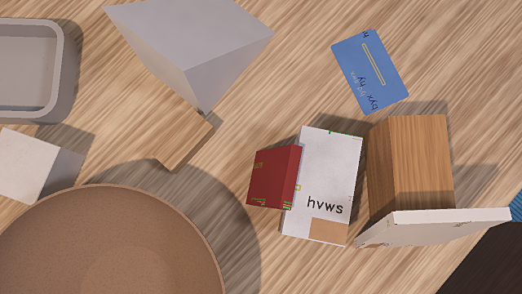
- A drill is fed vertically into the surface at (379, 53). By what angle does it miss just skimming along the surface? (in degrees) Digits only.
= 90
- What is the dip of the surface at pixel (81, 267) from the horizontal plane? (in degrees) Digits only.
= 40
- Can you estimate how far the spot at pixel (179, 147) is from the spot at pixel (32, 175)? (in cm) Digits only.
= 13.1
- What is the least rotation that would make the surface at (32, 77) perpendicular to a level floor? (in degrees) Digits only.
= 90
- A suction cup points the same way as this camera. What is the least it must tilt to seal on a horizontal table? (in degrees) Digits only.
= 10
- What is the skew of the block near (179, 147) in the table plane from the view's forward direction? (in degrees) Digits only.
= 38
